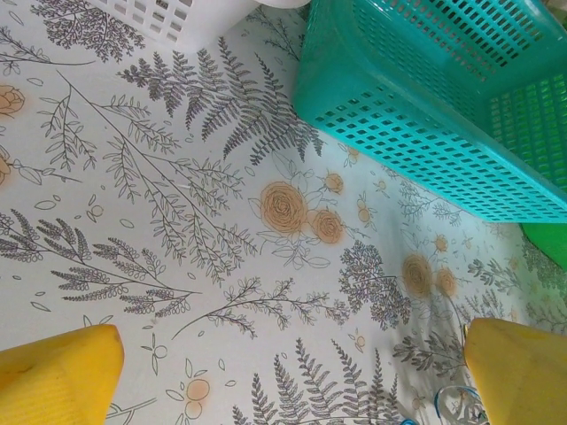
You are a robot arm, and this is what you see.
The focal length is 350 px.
Which half of a mirrored copy of this photo contains the part of the teal basket at (446,88), left or right?
left
If every pixel's y were replaced by height minus y, which side would the white basket at (186,26) land on, left or right?
left
